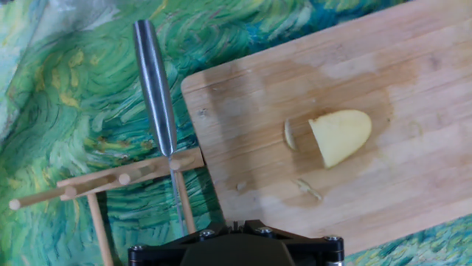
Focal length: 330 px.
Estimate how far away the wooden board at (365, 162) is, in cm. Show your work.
Physical size: about 23.5 cm
Opposite edges: (321, 32), (391, 239)
Size in the image = sqrt((391 - 321)^2 + (239 - 32)^2) = 219 px
Depth = focal length * physical size / size in the image = 330 * 23.5 / 219 = 35.4 cm
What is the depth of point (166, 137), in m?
0.275
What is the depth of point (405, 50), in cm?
35.7
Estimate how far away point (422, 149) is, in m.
0.359
